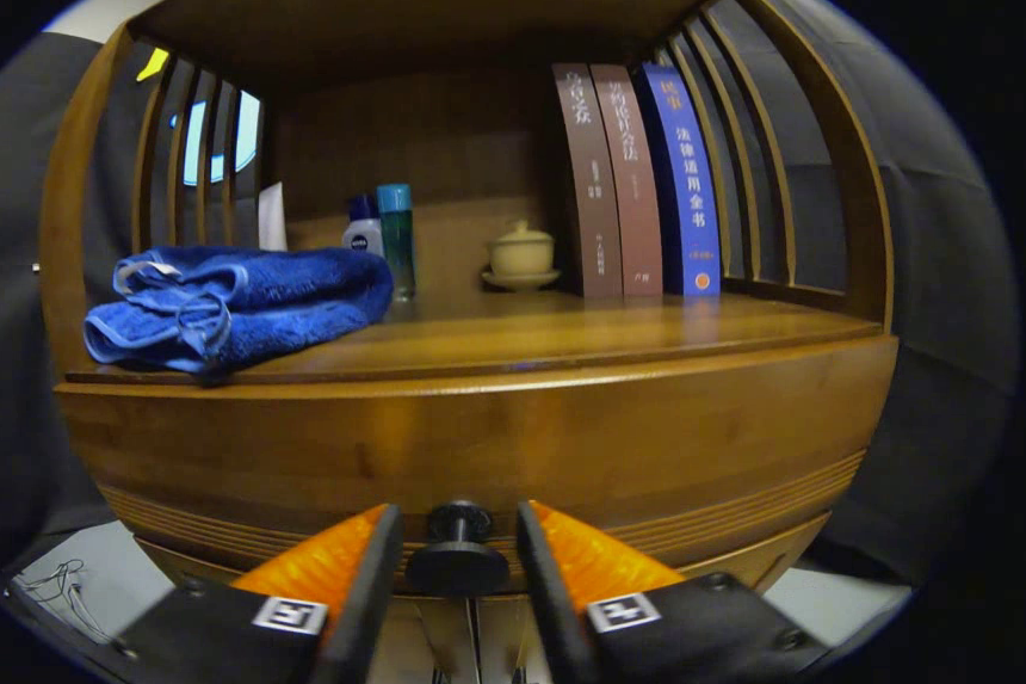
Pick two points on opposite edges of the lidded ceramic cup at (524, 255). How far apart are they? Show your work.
True size ~ 6.6 cm
Edge pixels: (489, 255), (552, 255)
Size in the image = 552 - 489 = 63 px
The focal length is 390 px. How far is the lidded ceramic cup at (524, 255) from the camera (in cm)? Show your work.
Depth = focal length * true size / size in the image = 390 * 6.6 / 63 = 40.9 cm
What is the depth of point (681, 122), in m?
0.26
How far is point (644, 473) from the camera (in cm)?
13.5
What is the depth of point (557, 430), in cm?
13.3
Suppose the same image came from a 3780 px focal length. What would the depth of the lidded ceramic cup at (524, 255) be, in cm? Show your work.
Depth = focal length * true size / size in the image = 3780 * 6.6 / 63 = 396.0 cm
